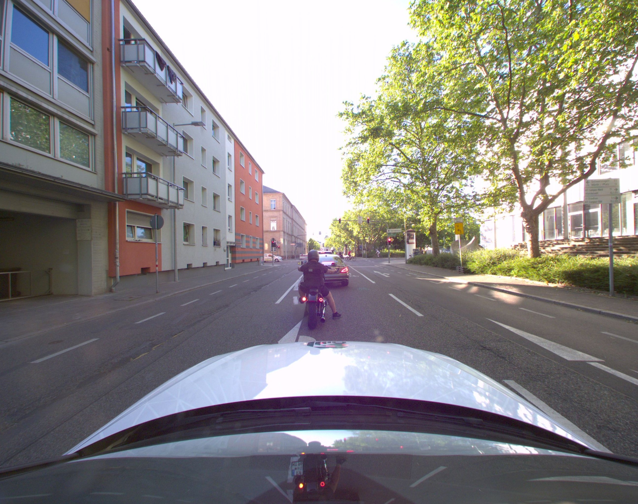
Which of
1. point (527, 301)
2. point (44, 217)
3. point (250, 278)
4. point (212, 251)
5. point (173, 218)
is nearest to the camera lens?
point (527, 301)

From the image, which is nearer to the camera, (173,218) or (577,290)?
(577,290)

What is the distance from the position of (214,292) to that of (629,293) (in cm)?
1383

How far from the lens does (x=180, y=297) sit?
8.99 metres

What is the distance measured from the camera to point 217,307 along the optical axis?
713 cm

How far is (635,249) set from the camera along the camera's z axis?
1234 centimetres

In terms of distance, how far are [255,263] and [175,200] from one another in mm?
17342

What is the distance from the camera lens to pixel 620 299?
22.0 feet

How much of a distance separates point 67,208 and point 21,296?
3765mm

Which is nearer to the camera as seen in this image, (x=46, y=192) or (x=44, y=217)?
(x=46, y=192)

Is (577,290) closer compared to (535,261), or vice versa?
(577,290)

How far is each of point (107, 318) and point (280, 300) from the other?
450 centimetres

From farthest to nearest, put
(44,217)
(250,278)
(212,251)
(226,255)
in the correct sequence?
(226,255)
(212,251)
(250,278)
(44,217)

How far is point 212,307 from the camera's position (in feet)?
23.2

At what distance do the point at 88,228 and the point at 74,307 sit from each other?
322 cm

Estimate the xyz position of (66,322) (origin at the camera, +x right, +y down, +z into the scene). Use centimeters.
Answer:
(-638, 177, 591)

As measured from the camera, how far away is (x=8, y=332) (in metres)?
5.13

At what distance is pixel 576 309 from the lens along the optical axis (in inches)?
248

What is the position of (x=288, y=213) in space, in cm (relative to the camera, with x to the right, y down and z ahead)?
(-822, -839, 5556)

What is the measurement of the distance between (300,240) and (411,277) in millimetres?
63587

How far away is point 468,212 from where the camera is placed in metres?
20.3

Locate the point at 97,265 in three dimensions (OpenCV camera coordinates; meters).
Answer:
(-8.57, 0.56, 9.03)

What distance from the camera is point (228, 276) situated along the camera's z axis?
16167mm
